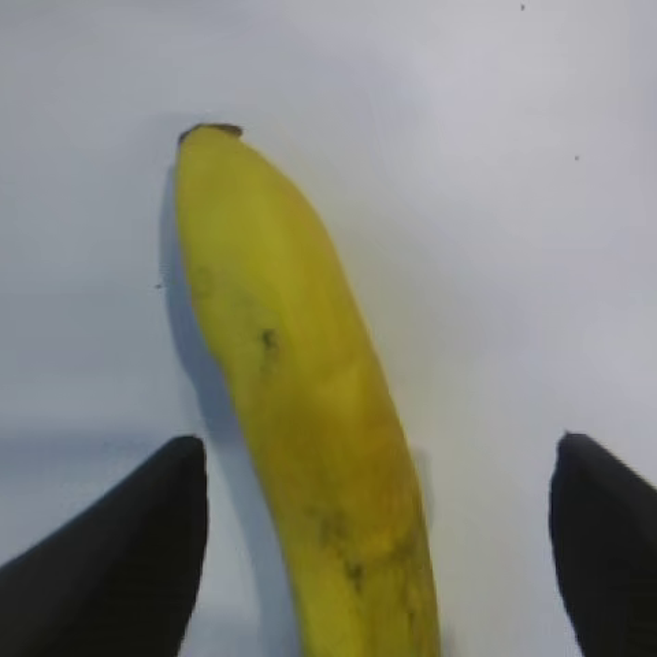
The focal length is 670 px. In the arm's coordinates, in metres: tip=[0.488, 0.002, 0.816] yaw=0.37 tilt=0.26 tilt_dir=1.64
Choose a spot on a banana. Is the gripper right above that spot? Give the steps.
Banana: pixel (305, 409)
Going straight down, the gripper lands at: (375, 473)
Gap right in the image ~ -0.014 m
Gap up in the image ~ 0.013 m
Image right, in the arm's axes = (cos(yaw), sin(yaw)) = (cos(0.37), sin(0.37)) = (0.932, 0.362)
Image up, in the arm's axes = (-sin(yaw), cos(yaw)) = (-0.362, 0.932)
Move = gap right * image right + gap up * image up = -0.014 * (0.932, 0.362) + 0.013 * (-0.362, 0.932) = (-0.018, 0.007) m
Goal = tip + move = (0.488, 0.002) + (-0.018, 0.007) = (0.470, 0.009) m
Length of the move = sqrt((-0.018)**2 + 0.007**2) = 0.019 m
Lined up (within 0.02 m)? 0.019 < 0.02, so yes
